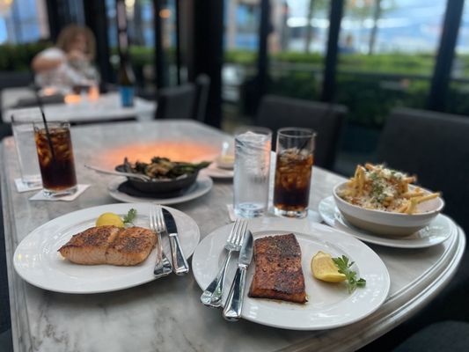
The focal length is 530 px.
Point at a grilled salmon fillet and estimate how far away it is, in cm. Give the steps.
Location: (109, 245)
Opposite edges: (58, 251), (156, 241)
Size in the image = √((156 - 58)² + (251 - 241)²) = 99 px
Real size ≈ 14.4 cm
Distance from the camera = focal length × real size / size in the image = 530 × 14.4 / 99 = 77.1 cm
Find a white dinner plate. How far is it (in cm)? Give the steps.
Location: (317, 291)
Opposite edges: (194, 258), (387, 291)
Size in the image = √((387 - 194)² + (291 - 258)²) = 196 px
Real size ≈ 27.2 cm
Distance from the camera = focal length × real size / size in the image = 530 × 27.2 / 196 = 73.6 cm
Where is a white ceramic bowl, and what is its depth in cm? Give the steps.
Location: (388, 217)
Opposite edges: (340, 212), (433, 218)
Size in the image = √((433 - 340)² + (218 - 212)²) = 93 px
Real size ≈ 15.1 cm
Distance from the camera = focal length × real size / size in the image = 530 × 15.1 / 93 = 86.1 cm
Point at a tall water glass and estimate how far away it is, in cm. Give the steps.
Location: (252, 171)
Opposite edges: (249, 216), (253, 127)
Size in the image = √((253 - 249)² + (216 - 127)²) = 89 px
Real size ≈ 16.6 cm
Distance from the camera = focal length × real size / size in the image = 530 × 16.6 / 89 = 98.9 cm
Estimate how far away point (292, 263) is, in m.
0.757
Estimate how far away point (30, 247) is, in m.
0.791
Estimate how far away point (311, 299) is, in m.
0.709
